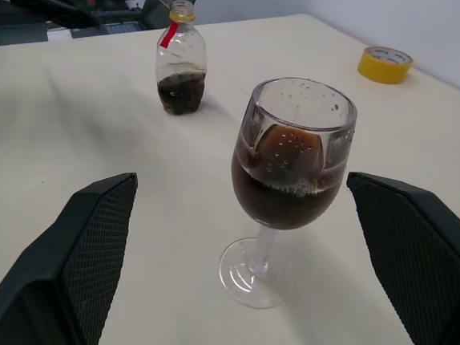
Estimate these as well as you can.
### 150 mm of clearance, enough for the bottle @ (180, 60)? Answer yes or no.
Yes.

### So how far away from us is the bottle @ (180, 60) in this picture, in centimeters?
41.6 cm.

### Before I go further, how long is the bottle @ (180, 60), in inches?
6.1 in.

